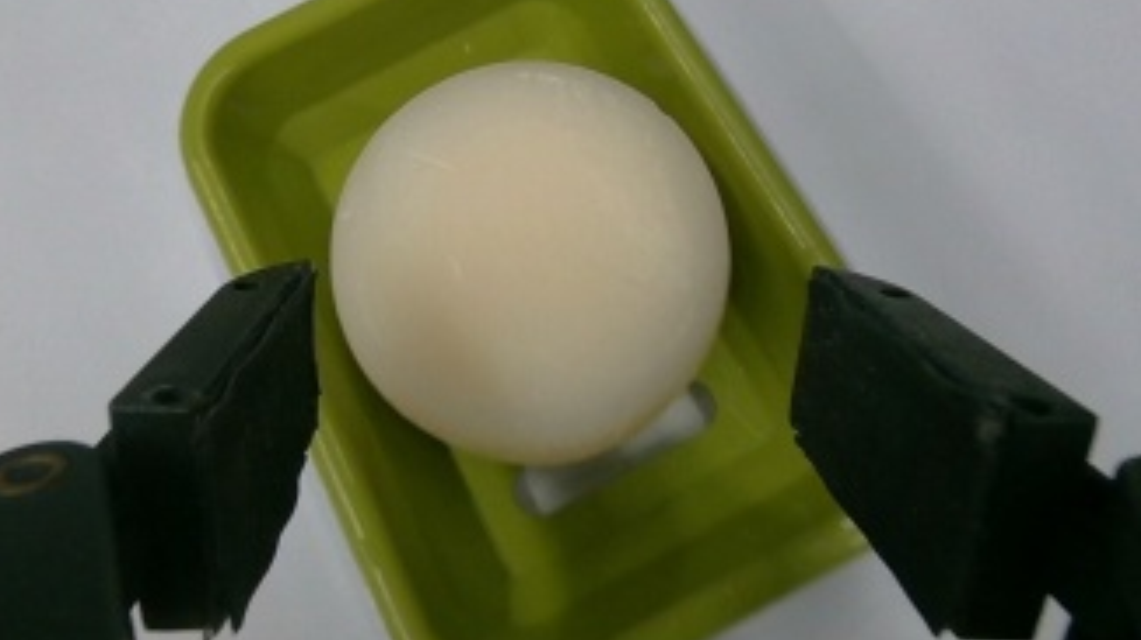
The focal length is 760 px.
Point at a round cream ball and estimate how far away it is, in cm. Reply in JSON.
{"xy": [530, 260], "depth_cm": 11.8}
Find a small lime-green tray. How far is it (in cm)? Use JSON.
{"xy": [267, 99], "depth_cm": 15.1}
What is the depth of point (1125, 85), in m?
0.165
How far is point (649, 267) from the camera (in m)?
0.117
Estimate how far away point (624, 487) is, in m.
0.147
